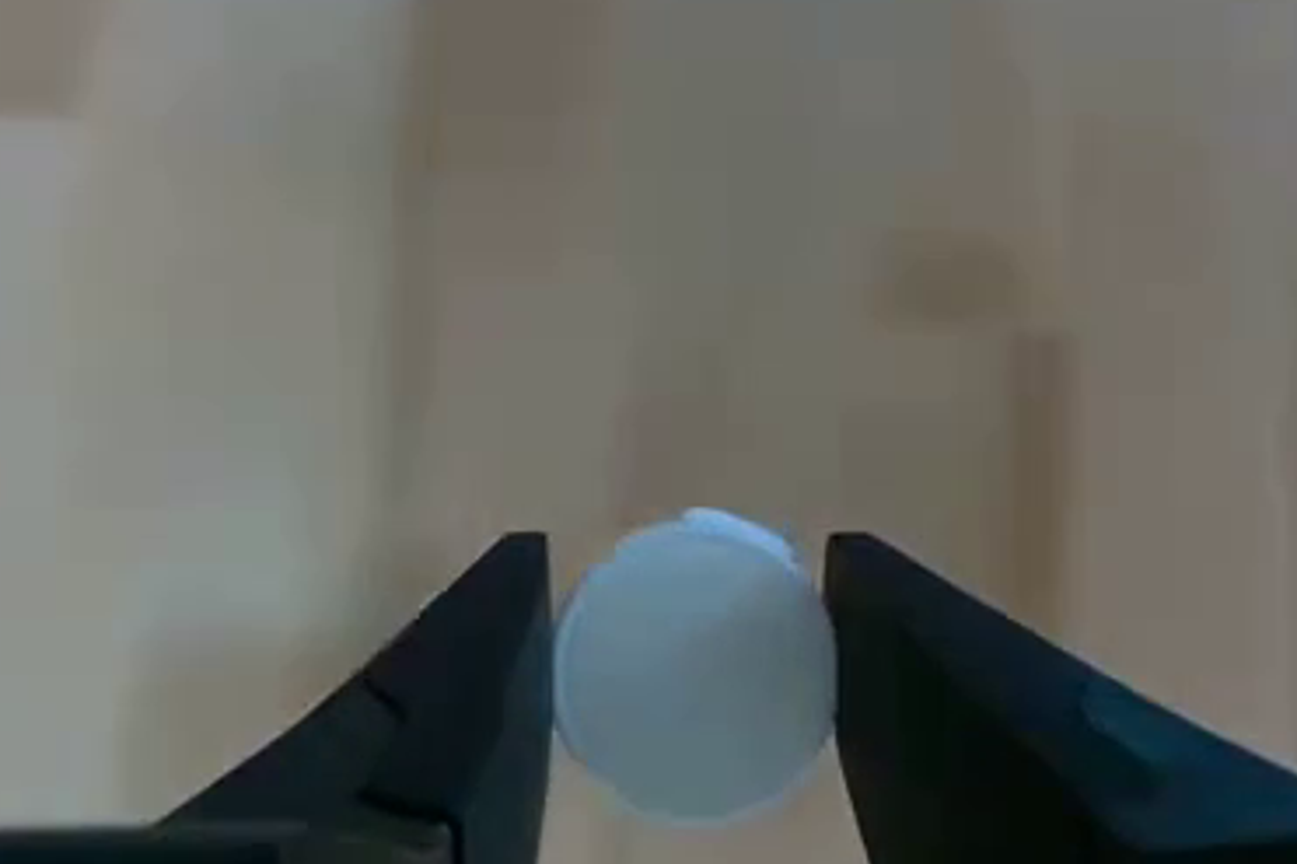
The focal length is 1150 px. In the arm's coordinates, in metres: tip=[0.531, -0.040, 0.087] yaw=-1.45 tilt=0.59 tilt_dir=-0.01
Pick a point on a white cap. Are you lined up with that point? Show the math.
White cap: pixel (697, 631)
Going straight down, the gripper lands at: (718, 602)
Offset right in the image ≈ -0.003 m
Offset up in the image ≈ -0.004 m
Image right, in the arm's axes = (cos(yaw), sin(yaw)) = (cos(-1.45), sin(-1.45)) = (0.121, -0.993)
Image up, in the arm's axes = (-sin(yaw), cos(yaw)) = (0.993, 0.121)
Move = offset right · image right + offset up · image up = -0.003 · (0.121, -0.993) + (-0.004) · (0.993, 0.121) = (-0.004, 0.002) m
New position = tip + move = (0.531, -0.040) + (-0.004, 0.002) = (0.527, -0.038) m
Length of the move = √((-0.004)² + 0.002²) = 0.004 m
Lined up (within 0.02 m)? 0.004 < 0.02, so yes
